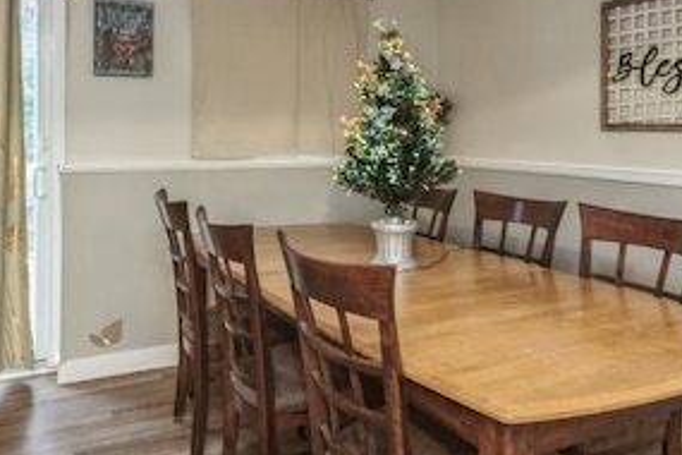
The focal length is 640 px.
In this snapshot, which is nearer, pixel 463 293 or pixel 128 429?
pixel 463 293

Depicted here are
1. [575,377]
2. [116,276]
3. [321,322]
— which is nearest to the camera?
[575,377]

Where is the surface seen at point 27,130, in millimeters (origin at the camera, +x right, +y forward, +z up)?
(-1562, 3032, 485)

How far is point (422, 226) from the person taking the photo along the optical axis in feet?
11.1

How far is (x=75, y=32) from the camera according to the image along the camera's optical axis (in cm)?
298

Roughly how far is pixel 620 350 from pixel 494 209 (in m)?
1.18

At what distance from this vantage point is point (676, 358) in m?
1.54

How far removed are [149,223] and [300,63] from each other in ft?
4.01

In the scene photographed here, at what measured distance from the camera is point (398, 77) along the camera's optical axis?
7.58 ft

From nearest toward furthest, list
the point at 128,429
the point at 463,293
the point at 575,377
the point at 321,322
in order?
1. the point at 575,377
2. the point at 321,322
3. the point at 463,293
4. the point at 128,429

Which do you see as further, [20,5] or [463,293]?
[20,5]

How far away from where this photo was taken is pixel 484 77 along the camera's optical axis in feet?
12.1

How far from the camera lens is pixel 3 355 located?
9.78 feet

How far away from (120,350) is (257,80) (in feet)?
5.23

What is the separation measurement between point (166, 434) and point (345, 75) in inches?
84.0

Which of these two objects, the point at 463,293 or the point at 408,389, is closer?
the point at 408,389

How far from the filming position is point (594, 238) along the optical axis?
2.26 metres

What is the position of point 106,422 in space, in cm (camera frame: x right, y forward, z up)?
(-101, 282, -81)

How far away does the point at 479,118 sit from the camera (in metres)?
3.76

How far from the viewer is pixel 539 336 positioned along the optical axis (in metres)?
1.67

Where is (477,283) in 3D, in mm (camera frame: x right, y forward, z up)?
(436, 2194, -167)

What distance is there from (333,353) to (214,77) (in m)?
2.26

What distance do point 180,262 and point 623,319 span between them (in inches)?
59.2
